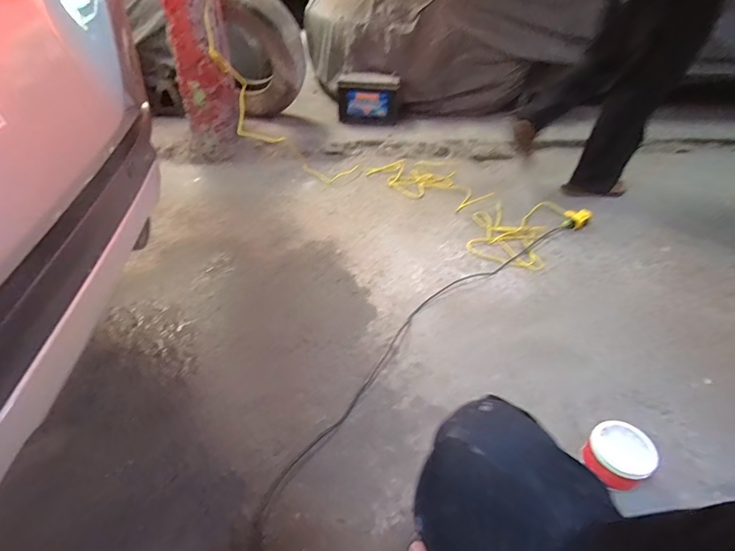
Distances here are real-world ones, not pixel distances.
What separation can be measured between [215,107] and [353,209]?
706mm

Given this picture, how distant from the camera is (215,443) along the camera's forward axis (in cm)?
85.6

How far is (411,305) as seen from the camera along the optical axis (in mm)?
1153

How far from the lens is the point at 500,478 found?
368mm

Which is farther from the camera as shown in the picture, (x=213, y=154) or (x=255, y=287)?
(x=213, y=154)

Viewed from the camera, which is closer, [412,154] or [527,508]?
[527,508]

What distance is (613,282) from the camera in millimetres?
1221

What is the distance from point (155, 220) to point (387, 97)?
118.2 centimetres

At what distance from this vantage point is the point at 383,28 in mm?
1900

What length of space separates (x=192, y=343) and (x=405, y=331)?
545 mm

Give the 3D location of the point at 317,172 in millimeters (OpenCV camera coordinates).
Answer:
(-209, -429, 1709)

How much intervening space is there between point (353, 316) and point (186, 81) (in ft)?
3.845

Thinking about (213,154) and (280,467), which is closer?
(280,467)

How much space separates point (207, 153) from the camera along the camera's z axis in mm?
1755

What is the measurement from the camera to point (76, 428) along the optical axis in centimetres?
83.7

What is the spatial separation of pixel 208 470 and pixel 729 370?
1.190 m

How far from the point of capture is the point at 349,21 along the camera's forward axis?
6.371 ft

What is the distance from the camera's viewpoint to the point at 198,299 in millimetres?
1150

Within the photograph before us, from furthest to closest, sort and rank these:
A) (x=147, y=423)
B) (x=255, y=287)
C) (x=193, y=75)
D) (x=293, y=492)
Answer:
1. (x=193, y=75)
2. (x=255, y=287)
3. (x=147, y=423)
4. (x=293, y=492)

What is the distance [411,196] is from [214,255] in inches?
29.67

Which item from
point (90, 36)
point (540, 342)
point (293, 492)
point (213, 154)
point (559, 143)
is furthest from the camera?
point (559, 143)

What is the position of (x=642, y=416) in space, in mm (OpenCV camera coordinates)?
(583, 300, 870)

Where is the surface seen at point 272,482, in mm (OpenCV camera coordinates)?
(-187, 407, 804)
